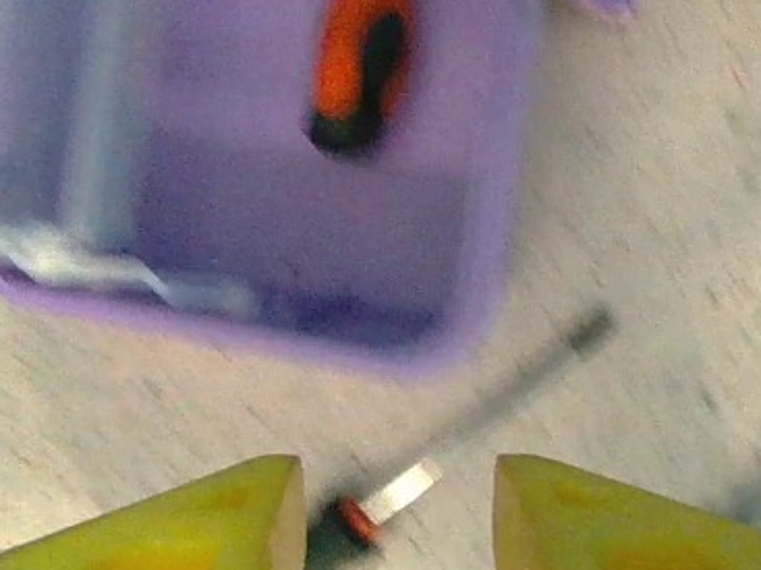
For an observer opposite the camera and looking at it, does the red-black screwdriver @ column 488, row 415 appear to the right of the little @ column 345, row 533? No.
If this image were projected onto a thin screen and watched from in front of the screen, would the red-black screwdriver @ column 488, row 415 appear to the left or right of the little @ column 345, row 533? Right.
